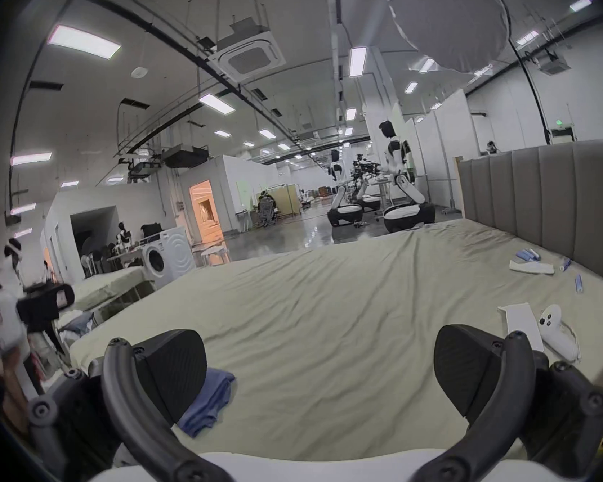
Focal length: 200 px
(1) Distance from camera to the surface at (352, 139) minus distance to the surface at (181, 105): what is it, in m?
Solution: ~2.31 metres
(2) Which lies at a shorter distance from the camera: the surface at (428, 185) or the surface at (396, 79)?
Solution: the surface at (428, 185)
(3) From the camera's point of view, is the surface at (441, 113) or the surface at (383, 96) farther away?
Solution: the surface at (383, 96)
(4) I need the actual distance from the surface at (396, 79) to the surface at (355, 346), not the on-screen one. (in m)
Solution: ~8.93 metres
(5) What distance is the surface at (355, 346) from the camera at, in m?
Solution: ~0.38 metres
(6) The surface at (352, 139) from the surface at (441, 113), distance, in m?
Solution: ~5.67 metres
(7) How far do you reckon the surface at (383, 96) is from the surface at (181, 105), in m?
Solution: ~6.70 metres
